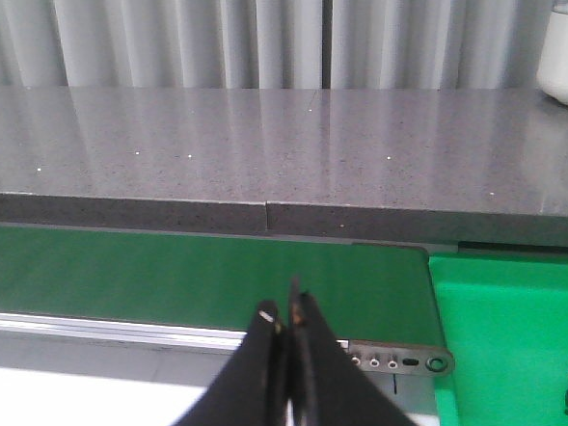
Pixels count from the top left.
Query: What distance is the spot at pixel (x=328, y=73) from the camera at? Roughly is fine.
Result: 118 cm.
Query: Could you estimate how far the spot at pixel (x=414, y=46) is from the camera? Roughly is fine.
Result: 113 cm.
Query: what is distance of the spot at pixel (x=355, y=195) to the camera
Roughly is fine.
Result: 58 cm.
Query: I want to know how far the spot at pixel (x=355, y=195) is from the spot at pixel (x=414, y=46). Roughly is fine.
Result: 70 cm.
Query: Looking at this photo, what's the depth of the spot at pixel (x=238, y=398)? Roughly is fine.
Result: 7 cm.
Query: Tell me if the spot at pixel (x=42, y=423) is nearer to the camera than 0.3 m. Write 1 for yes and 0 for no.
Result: 0
